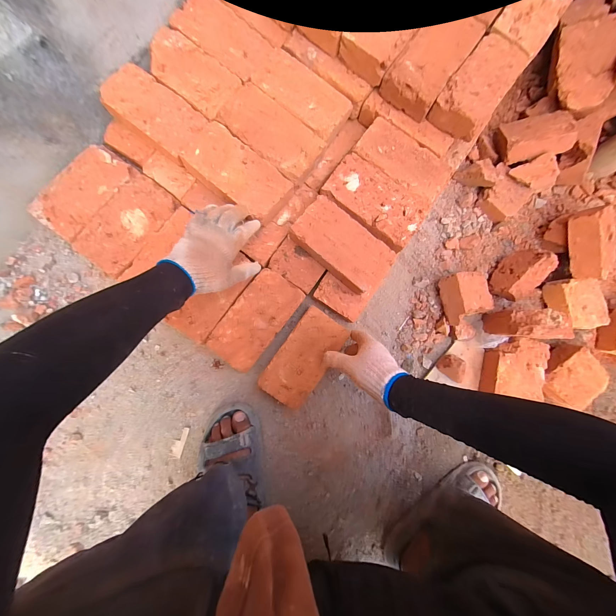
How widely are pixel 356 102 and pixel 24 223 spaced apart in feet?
2.307

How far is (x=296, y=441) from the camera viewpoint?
54.4cm

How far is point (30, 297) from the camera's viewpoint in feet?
1.736

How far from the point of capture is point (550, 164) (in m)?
0.557

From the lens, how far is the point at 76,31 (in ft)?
1.389

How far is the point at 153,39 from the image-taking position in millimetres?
518

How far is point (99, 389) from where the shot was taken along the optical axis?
528 mm

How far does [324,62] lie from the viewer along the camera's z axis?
53.3 centimetres

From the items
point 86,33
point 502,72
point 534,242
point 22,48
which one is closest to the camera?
point 22,48

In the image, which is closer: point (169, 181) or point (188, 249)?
point (188, 249)

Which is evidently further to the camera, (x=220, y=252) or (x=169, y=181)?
(x=169, y=181)

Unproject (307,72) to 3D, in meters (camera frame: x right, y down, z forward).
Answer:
(0.000, -0.472, 0.532)

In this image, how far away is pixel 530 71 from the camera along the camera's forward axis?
0.668 metres

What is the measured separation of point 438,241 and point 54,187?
31.74 inches

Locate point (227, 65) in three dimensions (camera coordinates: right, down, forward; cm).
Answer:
(-16.1, -48.3, 52.6)

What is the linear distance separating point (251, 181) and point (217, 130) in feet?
0.376

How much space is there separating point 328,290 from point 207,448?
37.6 cm

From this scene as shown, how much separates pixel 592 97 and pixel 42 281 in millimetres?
1197

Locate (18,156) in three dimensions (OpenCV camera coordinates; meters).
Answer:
(-0.500, -0.262, 0.457)

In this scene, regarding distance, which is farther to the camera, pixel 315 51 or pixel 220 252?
pixel 315 51

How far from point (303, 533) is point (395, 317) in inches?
18.69

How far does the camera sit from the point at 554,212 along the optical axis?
0.653m

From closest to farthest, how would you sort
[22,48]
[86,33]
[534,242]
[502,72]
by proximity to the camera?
[22,48]
[86,33]
[502,72]
[534,242]
